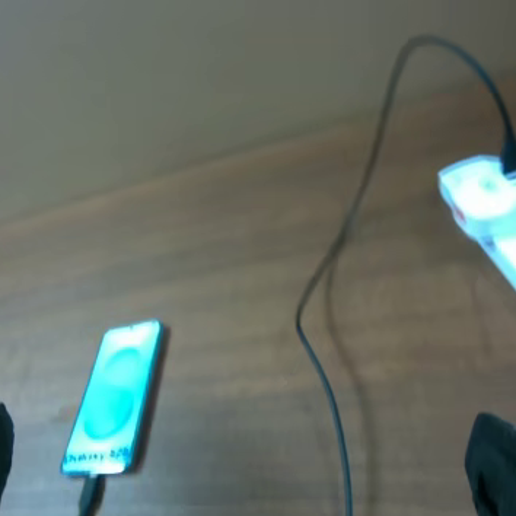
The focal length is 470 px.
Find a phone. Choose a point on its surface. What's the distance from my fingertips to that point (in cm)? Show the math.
Where the fingertips would meet: pixel (239, 434), depth ≈ 9.5 cm
Phone: pixel (104, 446), depth ≈ 38.2 cm
Forward = object depth − fingertip depth = 38.2 − 9.5 = 28.7 cm
Right of the fingertips ≈ -11.0 cm
Down from the fingertips ≈ 11.6 cm
Straight-line distance = √(forward² + right² + down²) = √(28.7² + (-11.0)² + 11.6²) = 32.9 cm
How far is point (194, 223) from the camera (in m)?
0.583
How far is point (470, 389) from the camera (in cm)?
31.9
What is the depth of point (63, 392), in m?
0.454
